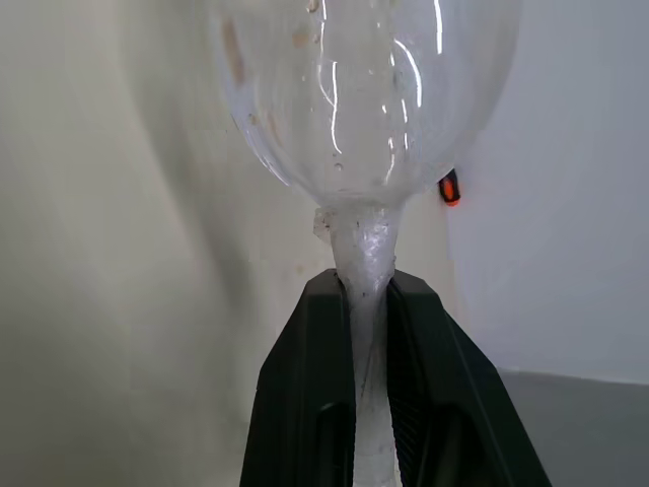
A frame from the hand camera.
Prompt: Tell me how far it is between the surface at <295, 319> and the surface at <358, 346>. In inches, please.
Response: 0.7 inches

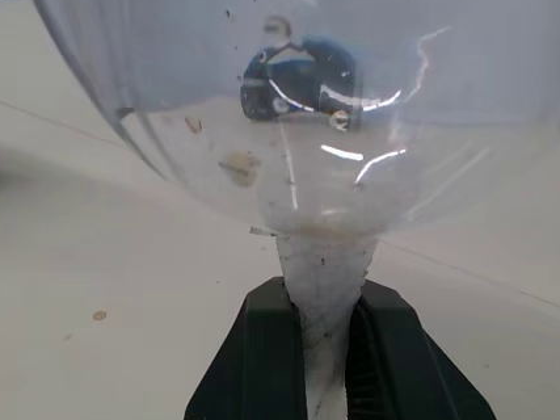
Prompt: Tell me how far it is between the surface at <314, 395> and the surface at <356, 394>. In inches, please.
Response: 0.4 inches

